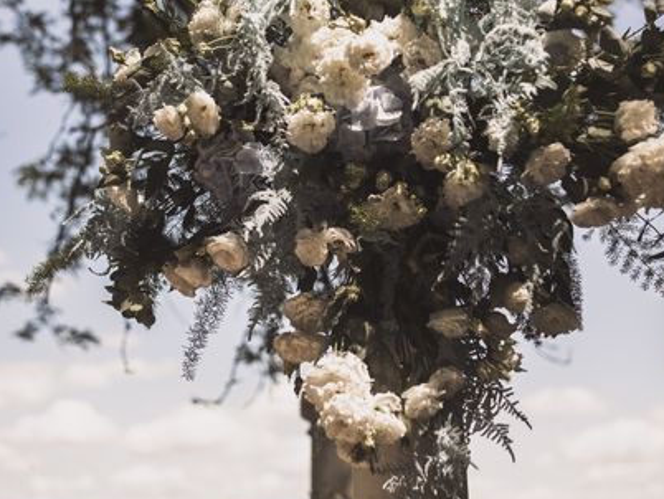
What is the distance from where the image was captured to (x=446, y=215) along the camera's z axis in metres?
1.54

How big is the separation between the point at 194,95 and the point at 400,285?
0.40 meters

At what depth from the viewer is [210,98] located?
1.54 metres

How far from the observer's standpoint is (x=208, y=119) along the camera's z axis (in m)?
1.53

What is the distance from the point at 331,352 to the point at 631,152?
19.2 inches

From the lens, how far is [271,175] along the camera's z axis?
1.54 metres

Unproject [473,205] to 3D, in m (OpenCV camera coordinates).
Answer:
(0.20, -0.06, 1.50)

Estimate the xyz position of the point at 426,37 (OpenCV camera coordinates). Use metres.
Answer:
(0.14, -0.31, 1.56)

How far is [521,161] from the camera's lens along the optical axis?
1.53 m

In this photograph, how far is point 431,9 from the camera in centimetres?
154

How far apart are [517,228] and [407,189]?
6.9 inches

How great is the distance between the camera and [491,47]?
5.01 feet

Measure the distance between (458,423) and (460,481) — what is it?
98mm

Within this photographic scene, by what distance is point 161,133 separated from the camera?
160cm

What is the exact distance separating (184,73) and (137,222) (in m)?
0.24

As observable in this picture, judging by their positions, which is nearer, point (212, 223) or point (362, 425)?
point (362, 425)

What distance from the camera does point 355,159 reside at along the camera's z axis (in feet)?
5.09

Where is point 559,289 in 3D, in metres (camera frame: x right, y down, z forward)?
(0.33, 0.06, 1.60)

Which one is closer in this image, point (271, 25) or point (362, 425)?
point (362, 425)

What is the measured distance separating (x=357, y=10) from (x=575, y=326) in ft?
1.87
